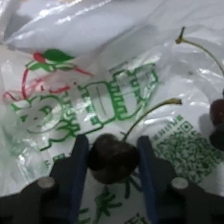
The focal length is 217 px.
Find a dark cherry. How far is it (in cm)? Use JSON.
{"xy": [112, 158], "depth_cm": 10.7}
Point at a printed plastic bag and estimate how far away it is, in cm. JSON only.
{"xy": [84, 101], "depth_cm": 17.2}
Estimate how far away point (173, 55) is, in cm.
16.2
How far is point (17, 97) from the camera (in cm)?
13.4
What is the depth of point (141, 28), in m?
0.144
